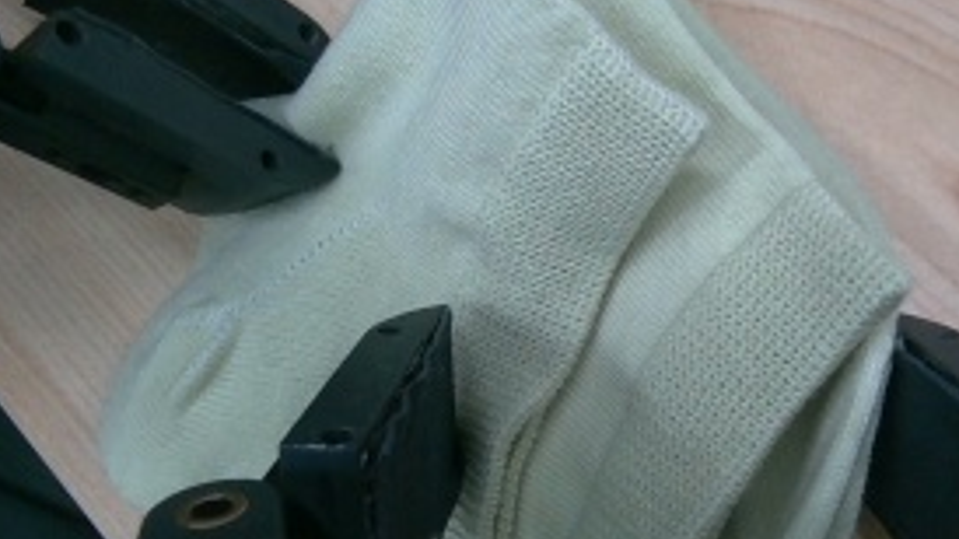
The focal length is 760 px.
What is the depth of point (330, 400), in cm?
7.1
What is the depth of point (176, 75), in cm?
10.1
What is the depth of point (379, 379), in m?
0.074
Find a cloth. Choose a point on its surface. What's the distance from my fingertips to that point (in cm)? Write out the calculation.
Where the fingertips would meet: at (650, 359), depth ≈ 11.2 cm
Cloth: at (589, 190), depth ≈ 8.5 cm
Ahead = object depth − fingertip depth = 8.5 − 11.2 = -2.7 cm
Right of the fingertips ≈ -0.9 cm
Down from the fingertips ≈ -2.0 cm
Distance = √(ahead² + right² + down²) = √((-2.7)² + (-0.9)² + (-2.0)²) = 3.5 cm
